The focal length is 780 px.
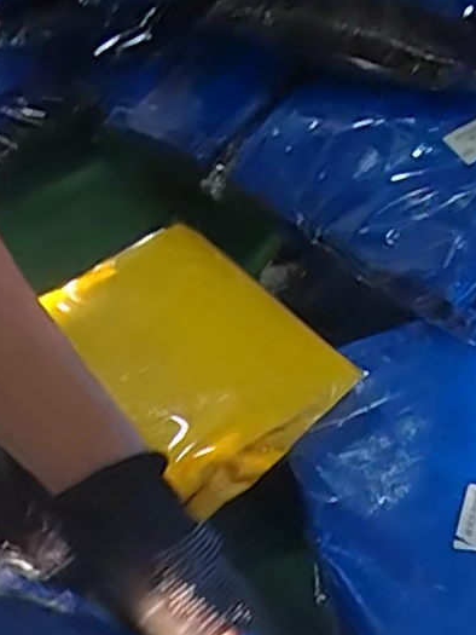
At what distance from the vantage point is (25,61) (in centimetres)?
81.5

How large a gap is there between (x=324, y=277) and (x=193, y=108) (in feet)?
0.705

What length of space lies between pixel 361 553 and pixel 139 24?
51.3 centimetres

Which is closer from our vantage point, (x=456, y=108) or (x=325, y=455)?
(x=325, y=455)

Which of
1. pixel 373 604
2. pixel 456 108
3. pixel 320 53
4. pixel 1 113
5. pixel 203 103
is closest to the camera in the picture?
pixel 373 604

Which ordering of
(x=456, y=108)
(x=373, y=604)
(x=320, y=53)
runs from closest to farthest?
(x=373, y=604) < (x=456, y=108) < (x=320, y=53)

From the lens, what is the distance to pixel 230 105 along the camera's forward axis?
66.7cm

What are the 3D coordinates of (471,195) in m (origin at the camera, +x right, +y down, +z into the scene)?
(0.159, -0.082, 0.530)

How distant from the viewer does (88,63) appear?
2.543 feet

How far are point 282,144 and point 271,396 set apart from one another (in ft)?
0.712

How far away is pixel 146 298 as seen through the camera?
0.526 metres

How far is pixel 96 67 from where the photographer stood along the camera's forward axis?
768 millimetres

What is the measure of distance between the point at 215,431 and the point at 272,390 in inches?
1.68

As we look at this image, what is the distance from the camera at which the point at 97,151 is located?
80.0cm

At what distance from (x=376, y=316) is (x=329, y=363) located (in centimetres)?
8.9

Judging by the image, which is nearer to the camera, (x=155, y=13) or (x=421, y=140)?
(x=421, y=140)

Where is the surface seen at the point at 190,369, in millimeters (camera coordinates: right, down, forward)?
(-30, 33, 496)

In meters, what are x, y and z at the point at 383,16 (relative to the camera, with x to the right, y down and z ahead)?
(0.104, -0.211, 0.565)

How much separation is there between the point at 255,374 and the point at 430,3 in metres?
0.284

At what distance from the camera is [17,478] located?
459 millimetres

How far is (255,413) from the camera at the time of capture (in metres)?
0.472

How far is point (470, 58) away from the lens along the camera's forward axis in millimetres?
529

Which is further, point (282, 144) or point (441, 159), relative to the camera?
point (282, 144)
